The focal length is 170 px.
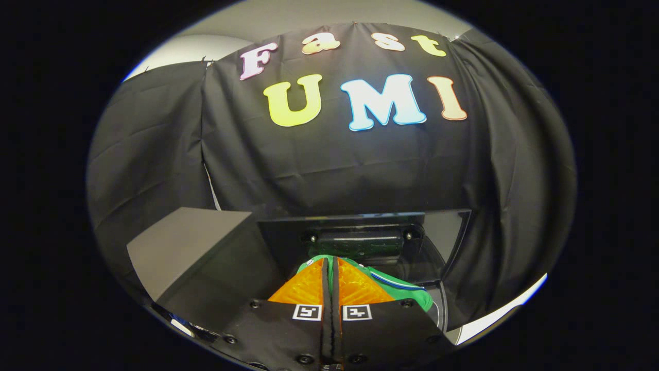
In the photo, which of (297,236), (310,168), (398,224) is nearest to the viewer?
(398,224)

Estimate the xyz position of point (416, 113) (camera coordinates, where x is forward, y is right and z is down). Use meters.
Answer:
(0.626, 0.378, -0.419)

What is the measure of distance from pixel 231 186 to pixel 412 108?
3.528 ft

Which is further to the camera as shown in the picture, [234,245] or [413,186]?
[413,186]

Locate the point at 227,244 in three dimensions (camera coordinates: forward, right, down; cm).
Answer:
(24.2, -18.8, 10.5)

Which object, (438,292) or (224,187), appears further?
(224,187)

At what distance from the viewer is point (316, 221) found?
264 mm

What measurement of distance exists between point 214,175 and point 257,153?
1.057ft

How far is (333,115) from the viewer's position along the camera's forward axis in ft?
2.360

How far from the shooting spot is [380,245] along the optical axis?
241 mm

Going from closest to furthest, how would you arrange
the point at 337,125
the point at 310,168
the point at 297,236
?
1. the point at 297,236
2. the point at 337,125
3. the point at 310,168

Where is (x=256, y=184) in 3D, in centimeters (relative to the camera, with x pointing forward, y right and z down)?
(89.4, -44.5, -5.6)

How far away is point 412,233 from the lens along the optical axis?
23.9cm

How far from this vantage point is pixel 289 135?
78.8 centimetres

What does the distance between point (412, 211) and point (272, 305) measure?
0.842 meters

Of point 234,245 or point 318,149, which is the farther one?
point 318,149

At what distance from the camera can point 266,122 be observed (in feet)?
2.551

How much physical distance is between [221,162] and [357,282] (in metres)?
1.032

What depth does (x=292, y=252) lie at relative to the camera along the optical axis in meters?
0.307

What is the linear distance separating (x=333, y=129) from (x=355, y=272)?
75.0 cm

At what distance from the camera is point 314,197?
0.865 m

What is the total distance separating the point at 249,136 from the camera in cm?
79.7

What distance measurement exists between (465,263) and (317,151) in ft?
3.612
